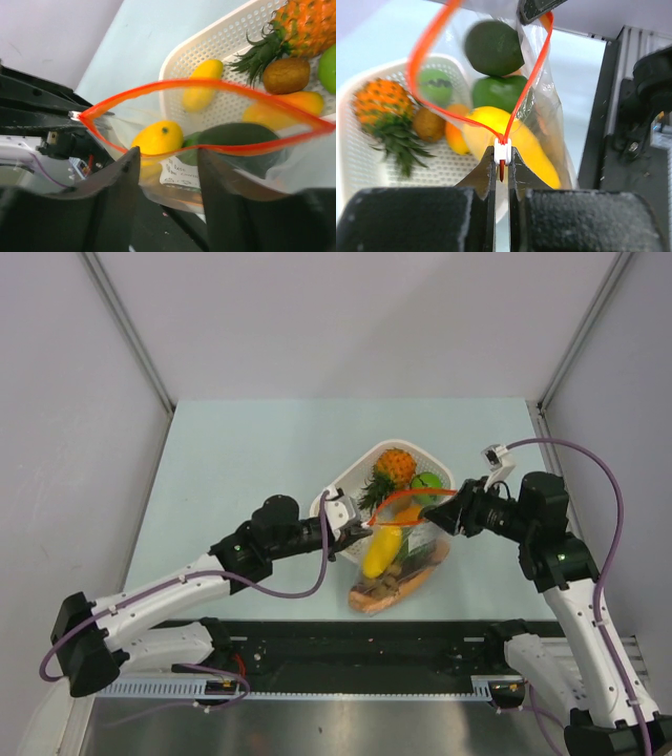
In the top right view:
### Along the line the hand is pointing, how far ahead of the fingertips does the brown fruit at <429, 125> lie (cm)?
Around 15 cm forward.

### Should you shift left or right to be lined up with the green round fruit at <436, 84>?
It's left for the green round fruit at <436, 84>.

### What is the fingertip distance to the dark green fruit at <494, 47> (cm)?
Around 12 cm to the dark green fruit at <494, 47>.

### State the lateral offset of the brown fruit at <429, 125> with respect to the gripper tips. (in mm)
It comes to 132 mm to the left.

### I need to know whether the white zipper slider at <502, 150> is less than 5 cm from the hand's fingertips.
yep

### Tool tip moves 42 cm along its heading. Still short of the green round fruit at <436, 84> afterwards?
nope

